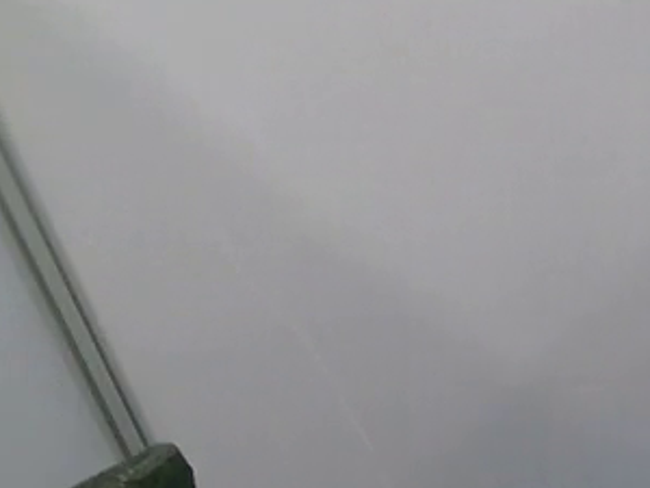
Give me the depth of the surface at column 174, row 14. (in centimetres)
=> 73.2cm
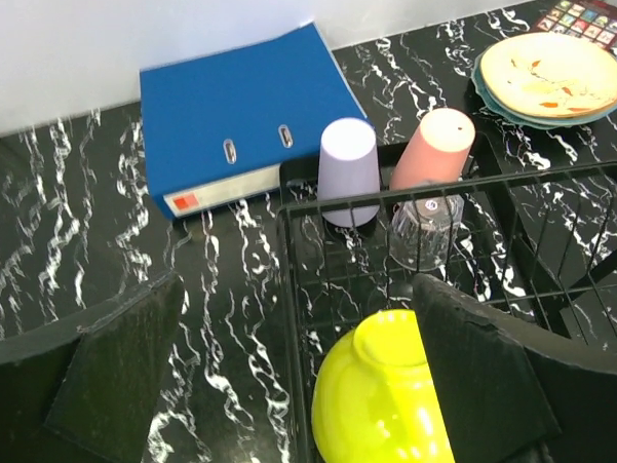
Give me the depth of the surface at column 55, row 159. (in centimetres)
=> 66.7cm
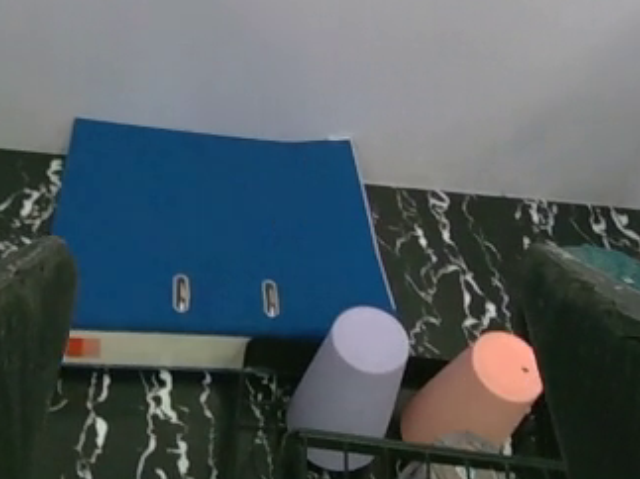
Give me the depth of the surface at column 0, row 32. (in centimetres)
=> 74.1cm
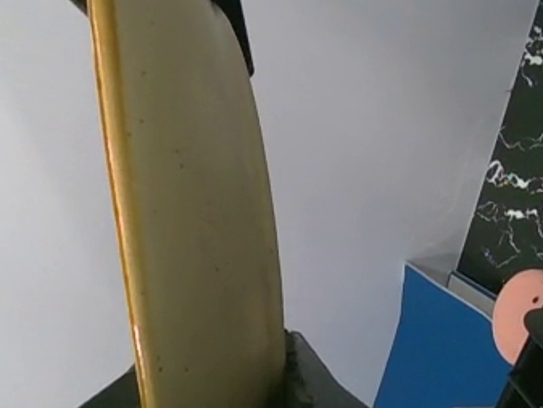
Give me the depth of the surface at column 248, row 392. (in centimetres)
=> 10.6cm
